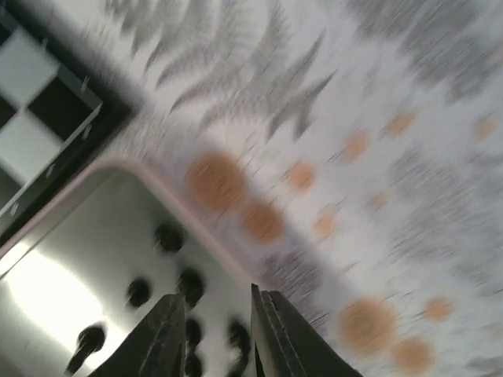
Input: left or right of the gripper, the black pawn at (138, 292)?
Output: Left.
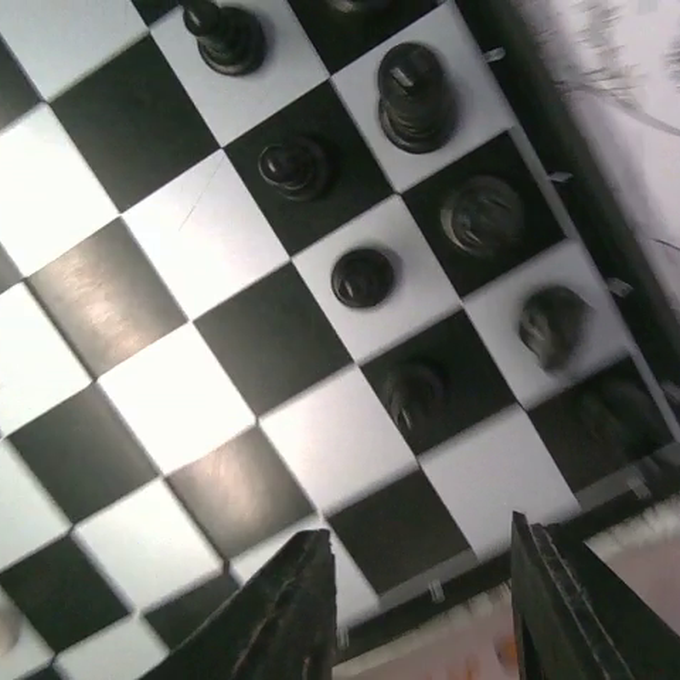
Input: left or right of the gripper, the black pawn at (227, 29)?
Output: Left.
